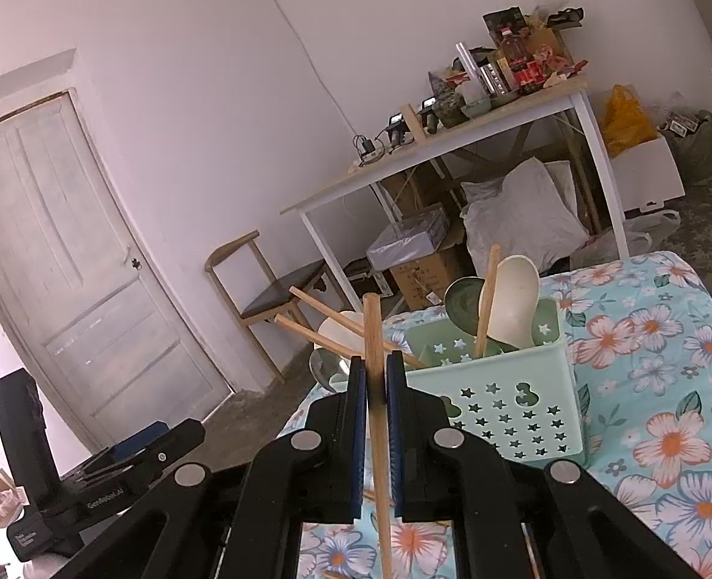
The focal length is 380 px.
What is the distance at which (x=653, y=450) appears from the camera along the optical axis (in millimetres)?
205

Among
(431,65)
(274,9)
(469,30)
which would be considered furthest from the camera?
(274,9)

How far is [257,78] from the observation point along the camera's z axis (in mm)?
2126

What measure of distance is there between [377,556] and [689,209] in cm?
181.4

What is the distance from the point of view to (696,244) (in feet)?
3.240

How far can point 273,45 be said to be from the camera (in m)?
2.249

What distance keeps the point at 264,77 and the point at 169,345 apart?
1.768m

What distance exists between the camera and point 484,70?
1.187m

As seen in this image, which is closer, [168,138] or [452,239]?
[452,239]

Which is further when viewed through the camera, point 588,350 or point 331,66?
point 331,66

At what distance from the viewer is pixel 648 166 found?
1.261 m

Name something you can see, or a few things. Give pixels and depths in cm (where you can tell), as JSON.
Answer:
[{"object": "green caddy", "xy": [506, 397], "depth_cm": 23.7}, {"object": "worktop", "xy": [682, 422]}]

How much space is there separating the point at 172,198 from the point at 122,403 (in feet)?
3.464

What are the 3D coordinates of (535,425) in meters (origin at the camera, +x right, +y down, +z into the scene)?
(0.131, 0.102, 0.243)

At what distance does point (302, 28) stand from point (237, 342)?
229.0 cm

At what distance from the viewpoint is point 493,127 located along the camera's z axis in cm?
91.7

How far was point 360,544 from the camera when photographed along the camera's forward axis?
28.4cm

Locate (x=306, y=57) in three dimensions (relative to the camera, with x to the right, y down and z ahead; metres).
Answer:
(-0.393, -1.741, 2.440)
